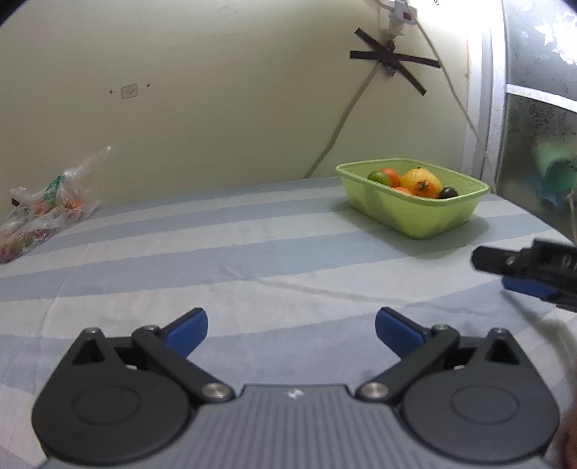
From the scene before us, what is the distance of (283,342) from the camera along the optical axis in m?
0.170

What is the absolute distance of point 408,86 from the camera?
0.456m

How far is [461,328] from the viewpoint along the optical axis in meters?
0.166

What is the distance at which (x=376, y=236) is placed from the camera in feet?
0.941

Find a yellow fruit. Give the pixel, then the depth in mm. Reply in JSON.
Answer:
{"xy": [418, 176], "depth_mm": 294}

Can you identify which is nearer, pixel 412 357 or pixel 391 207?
pixel 412 357

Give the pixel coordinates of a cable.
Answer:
[339, 129]

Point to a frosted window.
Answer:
(537, 108)

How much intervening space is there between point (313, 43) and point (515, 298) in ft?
1.621

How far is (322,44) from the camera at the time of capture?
1.268ft

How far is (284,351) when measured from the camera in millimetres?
165

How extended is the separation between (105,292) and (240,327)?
15.1 cm

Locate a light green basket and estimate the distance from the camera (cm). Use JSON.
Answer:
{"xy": [425, 217], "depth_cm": 24.9}

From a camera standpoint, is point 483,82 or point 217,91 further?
point 483,82

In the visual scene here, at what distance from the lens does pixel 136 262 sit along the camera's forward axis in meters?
0.256

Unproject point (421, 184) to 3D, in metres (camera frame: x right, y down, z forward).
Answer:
(0.149, -0.076, 0.288)

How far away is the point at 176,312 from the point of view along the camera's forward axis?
0.637 ft

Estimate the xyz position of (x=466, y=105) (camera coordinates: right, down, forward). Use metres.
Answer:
(0.427, -0.358, 0.498)

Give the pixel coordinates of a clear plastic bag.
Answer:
(47, 213)

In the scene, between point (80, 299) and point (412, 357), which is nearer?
point (412, 357)

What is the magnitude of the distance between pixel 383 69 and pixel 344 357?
527mm

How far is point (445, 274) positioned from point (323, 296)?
119 millimetres
